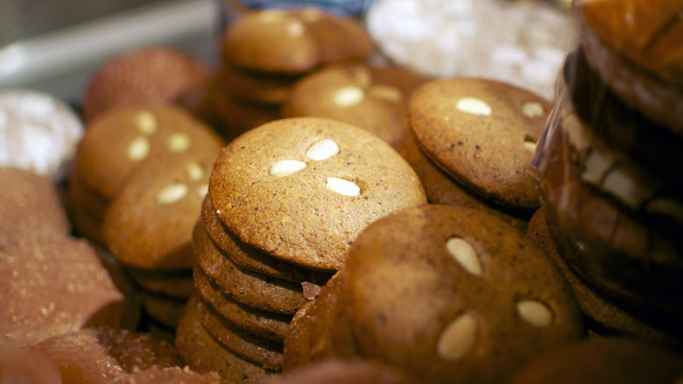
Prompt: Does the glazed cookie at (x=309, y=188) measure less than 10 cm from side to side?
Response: Yes

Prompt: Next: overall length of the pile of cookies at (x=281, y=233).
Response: 10.1 cm

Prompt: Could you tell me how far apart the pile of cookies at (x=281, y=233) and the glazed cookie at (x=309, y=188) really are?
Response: 1.9 cm

